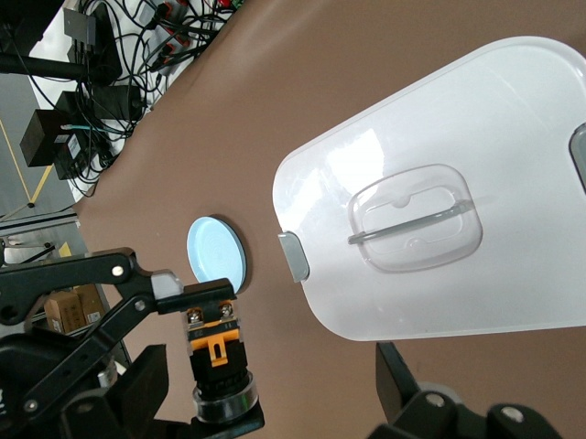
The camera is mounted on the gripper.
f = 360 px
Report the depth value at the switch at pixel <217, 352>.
28.4 centimetres from the camera.
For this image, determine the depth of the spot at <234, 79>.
I'd say 65.6 centimetres.
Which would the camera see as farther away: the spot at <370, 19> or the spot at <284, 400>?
Probably the spot at <284, 400>.
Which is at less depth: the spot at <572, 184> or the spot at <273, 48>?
The spot at <572, 184> is in front.
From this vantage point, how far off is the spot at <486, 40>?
Roughly 40.6 centimetres.
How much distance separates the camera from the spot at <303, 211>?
About 42.5 centimetres.
